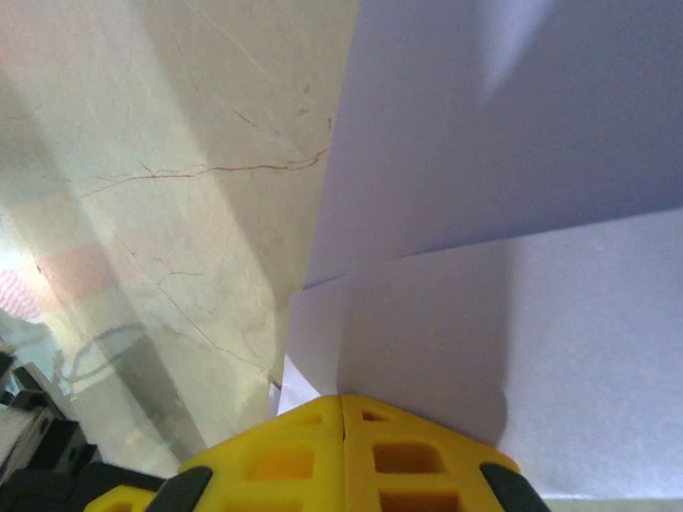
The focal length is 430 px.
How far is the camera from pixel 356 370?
0.086 metres

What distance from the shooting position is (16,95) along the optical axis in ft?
0.518

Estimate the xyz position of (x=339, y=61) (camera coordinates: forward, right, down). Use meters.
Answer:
(0.064, 0.000, -0.029)

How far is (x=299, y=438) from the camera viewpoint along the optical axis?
7.2 cm

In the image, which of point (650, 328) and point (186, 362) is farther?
point (186, 362)

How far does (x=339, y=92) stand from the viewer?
0.216 ft

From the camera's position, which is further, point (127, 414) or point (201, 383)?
point (127, 414)

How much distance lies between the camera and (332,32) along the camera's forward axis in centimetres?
6.3

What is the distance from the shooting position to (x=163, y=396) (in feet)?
0.574

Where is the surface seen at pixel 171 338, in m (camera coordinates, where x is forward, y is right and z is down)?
(0.147, -0.059, 0.029)

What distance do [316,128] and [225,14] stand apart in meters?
0.027

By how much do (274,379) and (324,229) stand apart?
50 mm

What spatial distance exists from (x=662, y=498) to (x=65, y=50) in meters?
0.164

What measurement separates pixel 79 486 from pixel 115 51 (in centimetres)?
14.5

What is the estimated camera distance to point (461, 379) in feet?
0.229

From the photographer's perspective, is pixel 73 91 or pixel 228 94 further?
pixel 73 91

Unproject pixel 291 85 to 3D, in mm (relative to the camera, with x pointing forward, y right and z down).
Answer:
(71, -8, -28)

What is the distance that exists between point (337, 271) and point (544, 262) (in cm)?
3.7

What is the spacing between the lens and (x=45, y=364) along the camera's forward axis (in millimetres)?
336

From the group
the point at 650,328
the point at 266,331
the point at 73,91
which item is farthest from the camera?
the point at 73,91

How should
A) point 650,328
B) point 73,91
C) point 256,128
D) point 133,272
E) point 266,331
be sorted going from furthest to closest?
point 133,272
point 73,91
point 266,331
point 256,128
point 650,328

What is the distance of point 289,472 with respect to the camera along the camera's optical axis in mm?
72

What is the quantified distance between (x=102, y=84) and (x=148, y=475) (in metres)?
0.140
